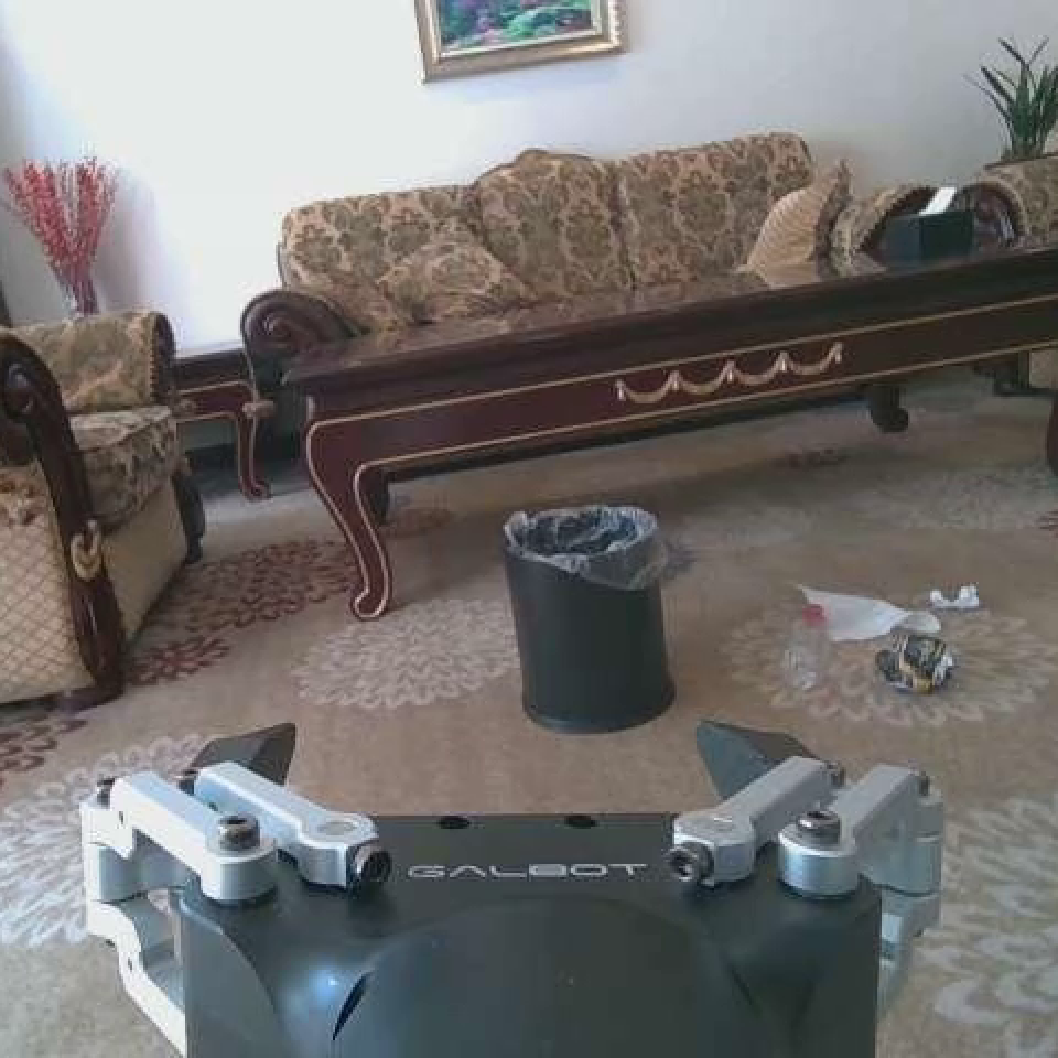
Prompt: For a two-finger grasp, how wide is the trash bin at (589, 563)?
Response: About 19.9 cm.

